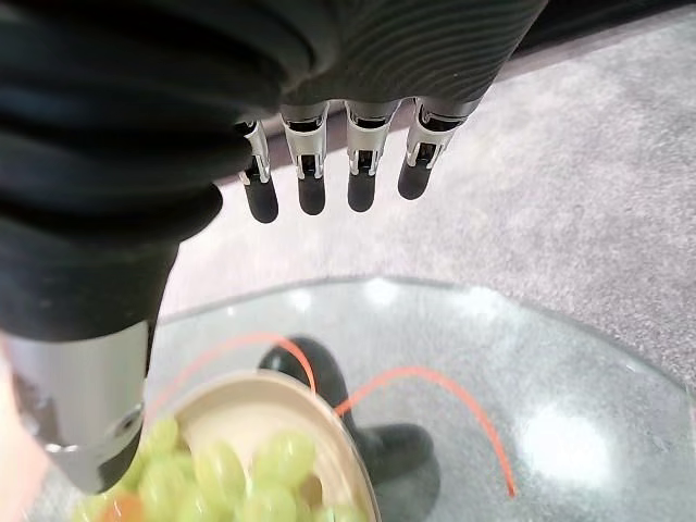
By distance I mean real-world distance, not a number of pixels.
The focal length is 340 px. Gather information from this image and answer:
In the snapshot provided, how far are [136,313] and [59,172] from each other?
42 mm

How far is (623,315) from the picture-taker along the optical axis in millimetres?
554

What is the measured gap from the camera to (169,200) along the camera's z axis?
0.193 ft

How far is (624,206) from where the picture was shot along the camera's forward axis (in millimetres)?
655

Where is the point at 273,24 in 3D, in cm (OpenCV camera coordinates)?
(-0.8, -3.6, 4.9)

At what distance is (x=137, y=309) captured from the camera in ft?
0.257

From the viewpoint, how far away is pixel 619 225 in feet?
2.089

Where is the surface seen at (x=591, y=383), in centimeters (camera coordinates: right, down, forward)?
(38.9, 15.6, 51.5)

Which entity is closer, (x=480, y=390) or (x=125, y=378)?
(x=125, y=378)

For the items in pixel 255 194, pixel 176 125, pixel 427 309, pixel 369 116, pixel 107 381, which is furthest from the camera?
pixel 427 309

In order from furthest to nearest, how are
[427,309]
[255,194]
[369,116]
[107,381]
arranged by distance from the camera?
[427,309], [255,194], [369,116], [107,381]

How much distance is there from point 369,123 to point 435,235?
0.682m

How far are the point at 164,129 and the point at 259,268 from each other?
89.9cm

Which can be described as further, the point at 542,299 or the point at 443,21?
the point at 542,299

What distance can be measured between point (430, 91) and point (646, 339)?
0.654 metres

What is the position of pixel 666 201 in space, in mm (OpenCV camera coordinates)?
(620, -144, 630)

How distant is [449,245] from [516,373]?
0.973 ft

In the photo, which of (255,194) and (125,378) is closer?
(125,378)

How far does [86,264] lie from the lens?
2.46 inches

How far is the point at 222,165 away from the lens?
60 millimetres

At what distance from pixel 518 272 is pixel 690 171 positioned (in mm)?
385

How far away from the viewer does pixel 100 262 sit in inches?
2.49

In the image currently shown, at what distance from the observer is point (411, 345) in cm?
62.9
